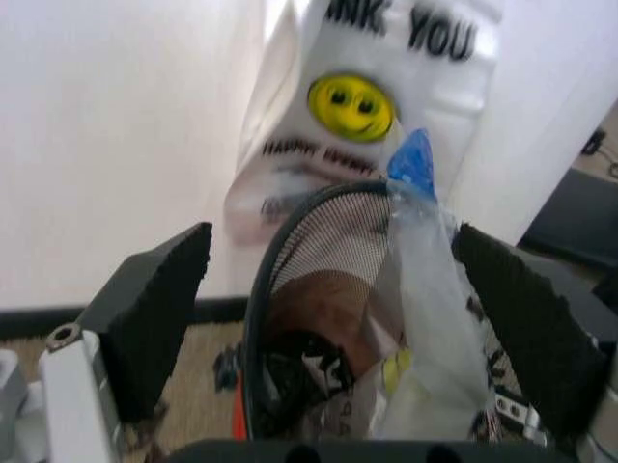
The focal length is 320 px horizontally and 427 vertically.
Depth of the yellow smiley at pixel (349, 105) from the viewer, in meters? about 0.400 m
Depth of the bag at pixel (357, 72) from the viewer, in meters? about 0.382 m
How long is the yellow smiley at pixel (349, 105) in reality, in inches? about 4.2 in
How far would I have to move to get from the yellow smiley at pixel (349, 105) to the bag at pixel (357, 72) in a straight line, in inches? about 1.2 in
